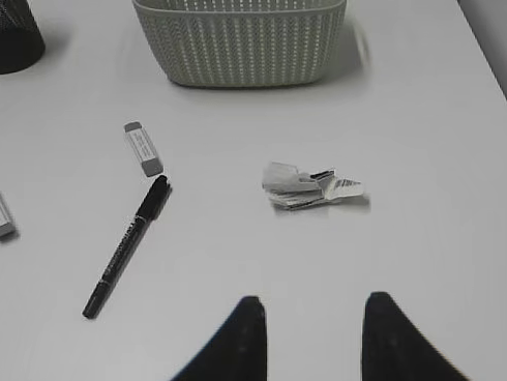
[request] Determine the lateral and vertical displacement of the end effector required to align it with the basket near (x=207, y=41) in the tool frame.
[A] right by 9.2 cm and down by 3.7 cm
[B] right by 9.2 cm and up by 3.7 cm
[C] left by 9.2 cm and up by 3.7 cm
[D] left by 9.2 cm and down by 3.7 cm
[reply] C
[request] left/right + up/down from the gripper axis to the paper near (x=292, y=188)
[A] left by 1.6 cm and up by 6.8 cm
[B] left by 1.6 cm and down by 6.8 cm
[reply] B
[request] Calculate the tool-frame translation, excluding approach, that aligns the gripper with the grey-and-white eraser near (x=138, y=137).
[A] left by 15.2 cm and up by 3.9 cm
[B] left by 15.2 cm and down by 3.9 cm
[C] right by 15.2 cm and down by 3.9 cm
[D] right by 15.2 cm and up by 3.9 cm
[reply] B
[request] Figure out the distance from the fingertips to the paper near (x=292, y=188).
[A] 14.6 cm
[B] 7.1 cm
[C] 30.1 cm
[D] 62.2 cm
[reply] C
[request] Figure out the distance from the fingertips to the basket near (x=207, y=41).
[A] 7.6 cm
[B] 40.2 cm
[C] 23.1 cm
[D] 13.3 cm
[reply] B
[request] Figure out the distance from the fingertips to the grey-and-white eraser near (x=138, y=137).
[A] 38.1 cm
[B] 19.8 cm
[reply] A
